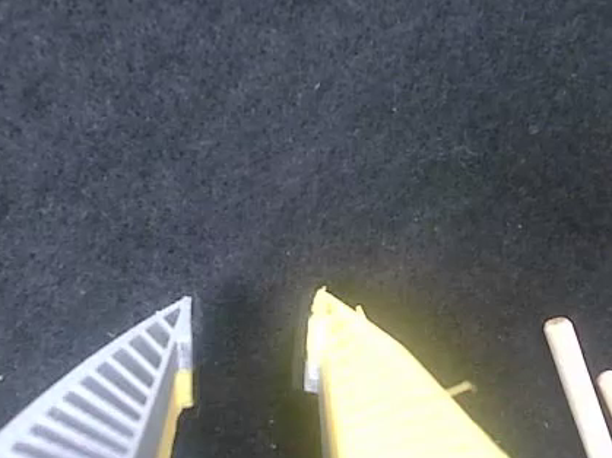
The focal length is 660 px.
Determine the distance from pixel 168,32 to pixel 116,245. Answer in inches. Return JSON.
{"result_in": 1.7}
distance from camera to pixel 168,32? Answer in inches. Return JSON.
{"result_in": 5.1}
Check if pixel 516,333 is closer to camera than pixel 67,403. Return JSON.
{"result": false}
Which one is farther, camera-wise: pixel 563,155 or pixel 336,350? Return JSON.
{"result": "pixel 563,155"}
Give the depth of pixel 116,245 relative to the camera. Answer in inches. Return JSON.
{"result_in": 5.1}
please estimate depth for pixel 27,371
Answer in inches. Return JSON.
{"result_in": 5.0}
